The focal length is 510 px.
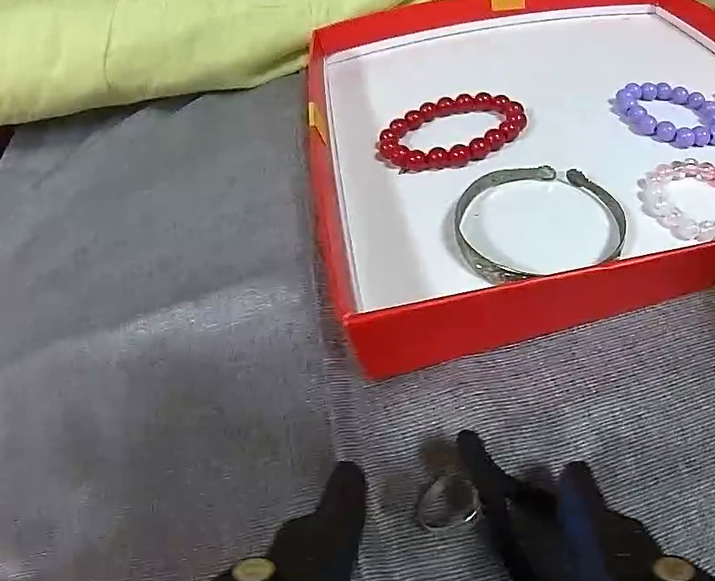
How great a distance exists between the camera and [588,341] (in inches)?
5.80

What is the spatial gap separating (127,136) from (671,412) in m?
0.378

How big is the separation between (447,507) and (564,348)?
62 mm

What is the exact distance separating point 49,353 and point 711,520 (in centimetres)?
27.4

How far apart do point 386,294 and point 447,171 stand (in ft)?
0.228

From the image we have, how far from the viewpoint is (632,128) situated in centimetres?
20.7

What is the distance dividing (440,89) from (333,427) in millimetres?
198

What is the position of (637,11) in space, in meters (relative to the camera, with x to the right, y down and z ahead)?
(0.200, -0.225, 0.305)

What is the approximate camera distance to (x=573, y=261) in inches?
6.45

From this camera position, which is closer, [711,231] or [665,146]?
[711,231]

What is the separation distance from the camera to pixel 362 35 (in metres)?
0.322

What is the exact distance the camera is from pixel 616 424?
12.8 cm

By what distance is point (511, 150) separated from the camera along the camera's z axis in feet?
0.698

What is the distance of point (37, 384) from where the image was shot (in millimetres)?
204

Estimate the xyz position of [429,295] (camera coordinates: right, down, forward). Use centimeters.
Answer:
(2.4, 0.2, 17.1)

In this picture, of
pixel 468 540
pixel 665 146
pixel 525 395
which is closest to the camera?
pixel 468 540

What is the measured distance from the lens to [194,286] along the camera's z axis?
8.48 inches

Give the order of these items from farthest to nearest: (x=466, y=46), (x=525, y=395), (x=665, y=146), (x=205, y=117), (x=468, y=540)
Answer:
1. (x=205, y=117)
2. (x=466, y=46)
3. (x=665, y=146)
4. (x=525, y=395)
5. (x=468, y=540)

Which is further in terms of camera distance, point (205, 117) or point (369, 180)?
point (205, 117)

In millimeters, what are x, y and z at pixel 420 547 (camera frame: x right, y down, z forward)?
(15, 68, 122)

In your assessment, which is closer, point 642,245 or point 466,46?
point 642,245

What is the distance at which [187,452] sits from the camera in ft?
0.529

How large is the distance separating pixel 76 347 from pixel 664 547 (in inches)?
9.55
